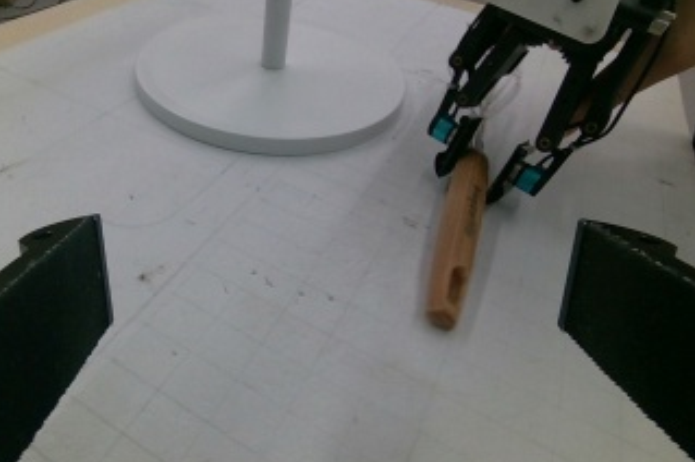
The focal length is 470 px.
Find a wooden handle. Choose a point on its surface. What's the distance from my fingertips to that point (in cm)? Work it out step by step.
Where the fingertips would meet: at (330, 236), depth ≈ 11.2 cm
Wooden handle: at (465, 199), depth ≈ 25.7 cm
Forward = object depth - fingertip depth = 25.7 - 11.2 = 14.5 cm
Right of the fingertips ≈ 8.7 cm
Down from the fingertips ≈ -1.1 cm
Total distance = sqrt(forward^2 + right^2 + down^2) = sqrt(14.5^2 + 8.7^2 + (-1.1)^2) = 16.9 cm
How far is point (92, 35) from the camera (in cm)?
41.2
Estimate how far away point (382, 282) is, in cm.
23.3
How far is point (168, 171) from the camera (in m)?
0.282
